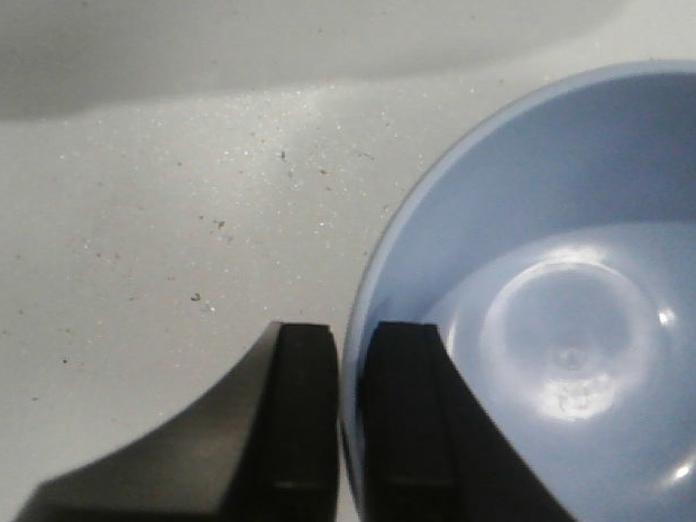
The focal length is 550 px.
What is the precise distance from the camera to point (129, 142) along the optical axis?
0.17m

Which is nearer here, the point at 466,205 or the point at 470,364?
the point at 466,205

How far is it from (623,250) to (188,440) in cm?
13.8

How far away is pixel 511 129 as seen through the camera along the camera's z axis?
125 mm

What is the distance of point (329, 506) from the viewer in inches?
2.81

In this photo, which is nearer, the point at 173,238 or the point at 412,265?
the point at 412,265

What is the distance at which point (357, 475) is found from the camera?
98mm

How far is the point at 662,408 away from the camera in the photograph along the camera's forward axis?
16.6 cm

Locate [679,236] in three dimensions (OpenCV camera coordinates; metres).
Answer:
(0.096, -0.007, 0.159)

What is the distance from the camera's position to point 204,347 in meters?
0.17

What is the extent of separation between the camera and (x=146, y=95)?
169 mm

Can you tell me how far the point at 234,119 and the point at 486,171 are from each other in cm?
8.1

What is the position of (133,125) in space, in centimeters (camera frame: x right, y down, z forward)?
(-6.6, -4.2, 16.9)

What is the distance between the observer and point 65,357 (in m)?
0.17

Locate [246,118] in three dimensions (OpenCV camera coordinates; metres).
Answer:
(-0.031, -0.044, 0.169)

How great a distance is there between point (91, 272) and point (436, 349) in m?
0.11

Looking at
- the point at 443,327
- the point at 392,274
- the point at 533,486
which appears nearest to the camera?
the point at 533,486

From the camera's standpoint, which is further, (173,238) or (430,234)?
(173,238)

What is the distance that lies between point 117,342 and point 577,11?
0.572ft

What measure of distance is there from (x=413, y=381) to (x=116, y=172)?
0.12 meters

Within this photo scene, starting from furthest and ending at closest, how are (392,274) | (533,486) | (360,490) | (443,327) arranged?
(443,327)
(392,274)
(360,490)
(533,486)

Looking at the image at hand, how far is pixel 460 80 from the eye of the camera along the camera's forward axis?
0.558ft

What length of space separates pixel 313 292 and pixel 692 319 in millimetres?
112
